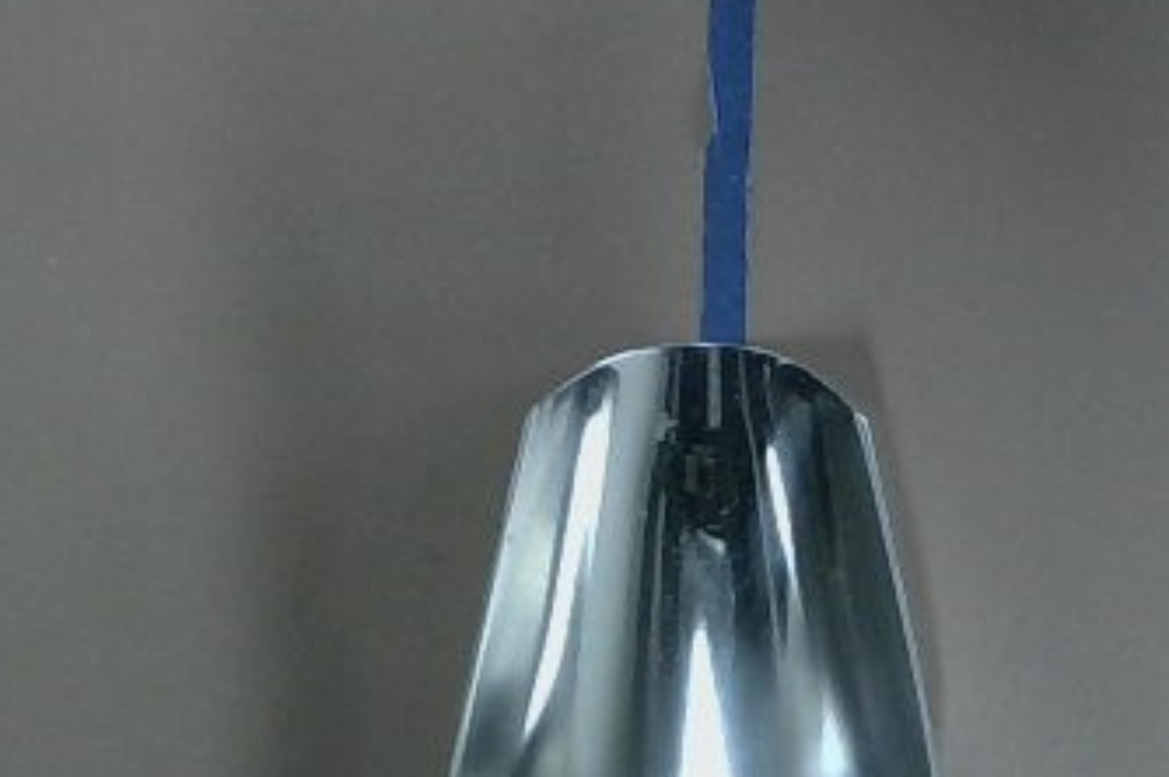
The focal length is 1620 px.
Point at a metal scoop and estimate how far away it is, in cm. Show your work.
Position in the image: (691, 722)
Endpoints: (467, 708), (925, 708)
Apparent size = 925 - 467 = 458 px
Real size ~ 9.3 cm
Depth = focal length * real size / apparent size = 1620 * 9.3 / 458 = 32.9 cm
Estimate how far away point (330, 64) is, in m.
0.363
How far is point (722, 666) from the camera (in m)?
0.326
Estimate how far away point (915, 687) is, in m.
0.330
